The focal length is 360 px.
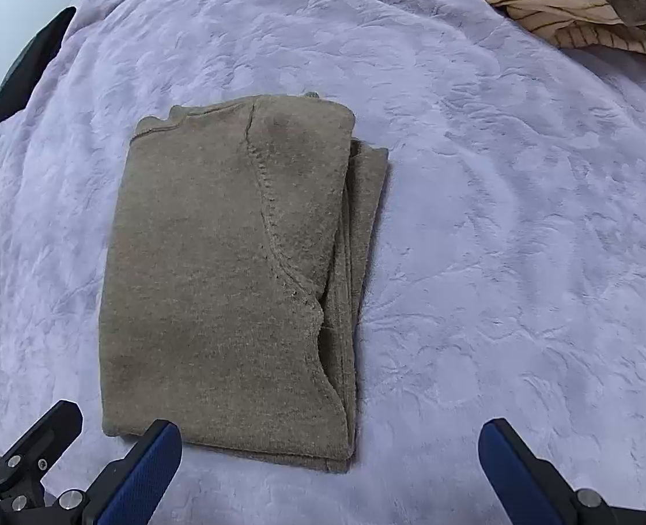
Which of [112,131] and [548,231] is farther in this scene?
[112,131]

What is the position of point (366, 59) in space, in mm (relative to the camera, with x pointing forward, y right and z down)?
(299, 39, -197)

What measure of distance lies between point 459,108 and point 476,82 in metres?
0.040

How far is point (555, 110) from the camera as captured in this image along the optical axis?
0.241 metres

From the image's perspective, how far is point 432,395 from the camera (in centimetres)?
20.5

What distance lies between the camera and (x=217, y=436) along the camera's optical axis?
0.200 meters

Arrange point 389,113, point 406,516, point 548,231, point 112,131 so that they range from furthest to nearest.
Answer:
point 112,131
point 389,113
point 548,231
point 406,516

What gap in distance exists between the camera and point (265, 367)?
0.210 m

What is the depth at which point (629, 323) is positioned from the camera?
0.599 feet

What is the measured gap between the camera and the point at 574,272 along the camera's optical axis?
0.205 m

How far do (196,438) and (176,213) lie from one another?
16.3 cm

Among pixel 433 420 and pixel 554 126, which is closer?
pixel 433 420

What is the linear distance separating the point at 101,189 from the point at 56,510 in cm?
37.5

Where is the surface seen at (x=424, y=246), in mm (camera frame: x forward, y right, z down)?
(238, 70, -12)

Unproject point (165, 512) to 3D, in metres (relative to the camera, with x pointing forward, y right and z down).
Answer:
(0.213, -0.131, 0.195)

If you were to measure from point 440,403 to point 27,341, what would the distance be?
454 mm

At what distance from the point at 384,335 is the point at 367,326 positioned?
0.013 m

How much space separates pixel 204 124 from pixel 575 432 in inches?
14.70

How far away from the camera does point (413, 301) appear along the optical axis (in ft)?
0.748

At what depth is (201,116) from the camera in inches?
11.34

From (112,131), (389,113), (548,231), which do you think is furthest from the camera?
(112,131)

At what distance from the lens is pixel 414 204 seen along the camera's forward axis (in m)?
0.249

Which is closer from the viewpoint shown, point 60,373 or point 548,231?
point 548,231
